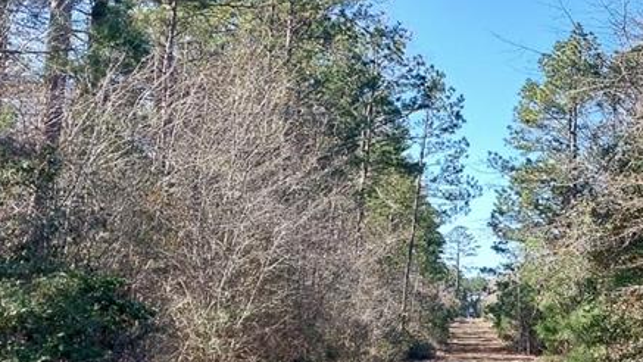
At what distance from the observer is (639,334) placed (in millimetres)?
7518

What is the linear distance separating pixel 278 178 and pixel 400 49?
11.2 meters

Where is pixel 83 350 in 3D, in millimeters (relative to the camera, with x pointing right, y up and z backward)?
(-1835, -1388, -6123)

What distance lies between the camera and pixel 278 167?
37.8 feet

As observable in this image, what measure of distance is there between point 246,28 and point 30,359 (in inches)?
460

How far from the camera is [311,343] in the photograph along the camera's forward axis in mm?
12897

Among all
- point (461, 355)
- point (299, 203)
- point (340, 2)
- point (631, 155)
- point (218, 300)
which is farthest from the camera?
point (461, 355)

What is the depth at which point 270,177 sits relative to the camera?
11.3m

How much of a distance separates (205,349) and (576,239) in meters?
4.93

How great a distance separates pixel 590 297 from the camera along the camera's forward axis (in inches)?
330

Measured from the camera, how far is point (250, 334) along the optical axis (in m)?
10.2

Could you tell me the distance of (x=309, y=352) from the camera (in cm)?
1292

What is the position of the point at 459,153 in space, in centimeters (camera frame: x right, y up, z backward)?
(528, 104, -2601)

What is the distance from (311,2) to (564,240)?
1091 centimetres

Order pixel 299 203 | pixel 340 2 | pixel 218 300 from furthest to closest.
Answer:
pixel 340 2 → pixel 299 203 → pixel 218 300

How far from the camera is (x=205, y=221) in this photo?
9.90 meters

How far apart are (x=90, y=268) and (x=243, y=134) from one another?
393 cm

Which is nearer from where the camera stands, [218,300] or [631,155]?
[631,155]

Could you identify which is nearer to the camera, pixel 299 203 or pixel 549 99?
pixel 299 203

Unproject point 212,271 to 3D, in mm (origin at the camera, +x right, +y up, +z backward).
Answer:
(-1360, -1231, -9822)

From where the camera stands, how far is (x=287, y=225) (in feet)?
34.0

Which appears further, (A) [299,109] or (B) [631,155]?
(A) [299,109]

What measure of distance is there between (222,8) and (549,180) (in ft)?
21.9
